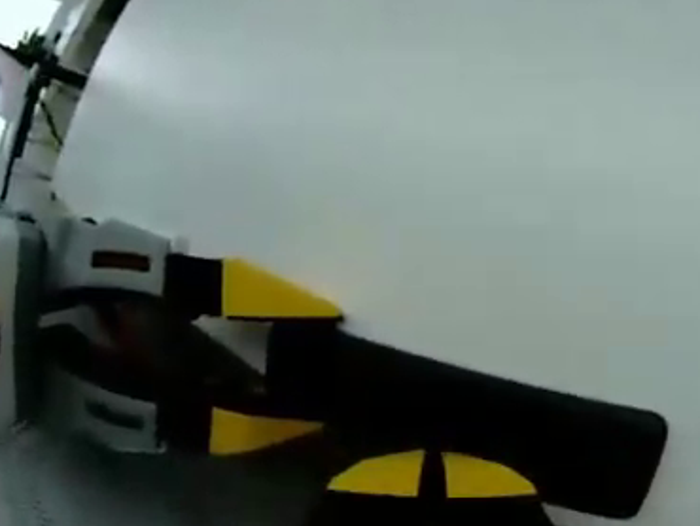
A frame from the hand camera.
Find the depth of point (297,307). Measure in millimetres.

151 millimetres

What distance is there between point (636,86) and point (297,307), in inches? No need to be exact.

6 inches

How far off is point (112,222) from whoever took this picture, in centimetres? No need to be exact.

14 centimetres

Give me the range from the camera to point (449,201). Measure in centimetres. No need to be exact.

15 centimetres

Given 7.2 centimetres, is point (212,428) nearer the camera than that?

no

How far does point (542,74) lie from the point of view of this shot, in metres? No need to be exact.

0.13 metres

